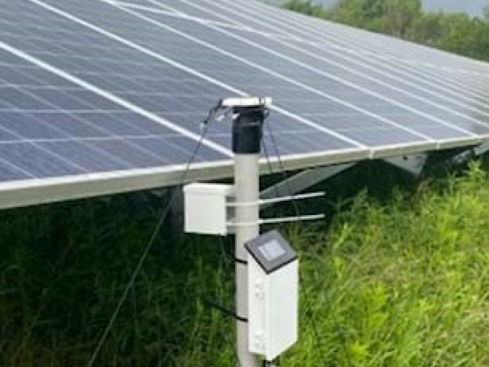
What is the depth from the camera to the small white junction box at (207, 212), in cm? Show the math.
Opposite edges: (207, 183), (207, 235)
True span across the view: about 17.6 cm
Span in the image = 235 - 183 = 52 px
Focal length: about 920 px
Distance from the camera = focal length * true span / span in the image = 920 * 17.6 / 52 = 311.4 cm
